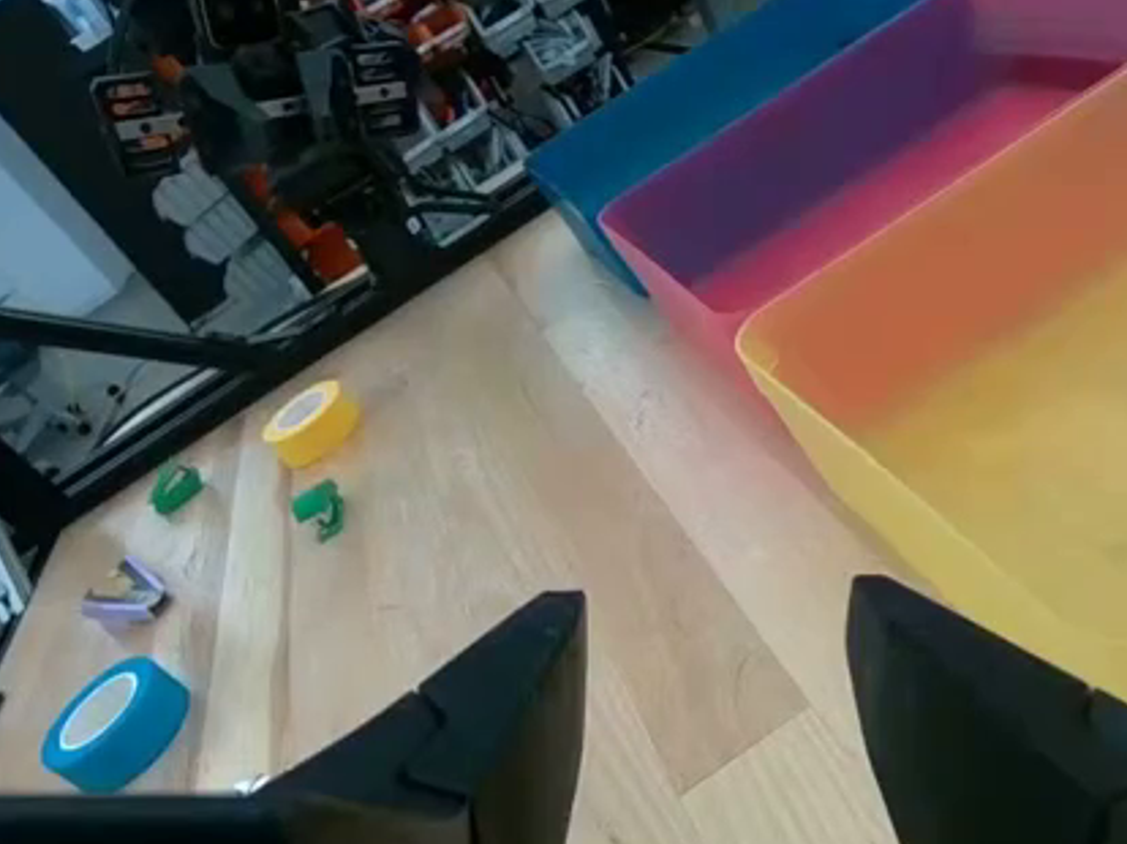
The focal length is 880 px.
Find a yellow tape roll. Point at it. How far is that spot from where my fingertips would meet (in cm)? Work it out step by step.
Where the fingertips would meet: pixel (715, 610), depth ~ 10.9 cm
Yellow tape roll: pixel (308, 428), depth ~ 43.9 cm
Forward = object depth - fingertip depth = 43.9 - 10.9 = 33.0 cm
Right of the fingertips ~ -17.1 cm
Down from the fingertips ~ -3.5 cm
Straight-line distance = sqrt(forward**2 + right**2 + down**2) = sqrt(33.0**2 + (-17.1)**2 + (-3.5)**2) = 37.3 cm
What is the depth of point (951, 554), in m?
0.192
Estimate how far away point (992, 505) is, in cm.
23.6
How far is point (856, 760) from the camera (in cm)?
20.3
